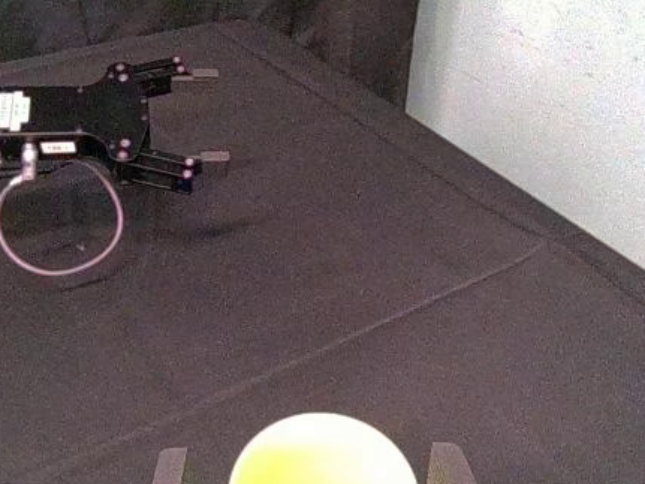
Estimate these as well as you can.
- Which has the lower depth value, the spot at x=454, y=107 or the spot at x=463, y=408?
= spot at x=463, y=408
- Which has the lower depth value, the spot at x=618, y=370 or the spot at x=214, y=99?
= spot at x=618, y=370
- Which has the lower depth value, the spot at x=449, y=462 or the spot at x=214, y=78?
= spot at x=449, y=462
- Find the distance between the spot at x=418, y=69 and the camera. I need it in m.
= 1.042
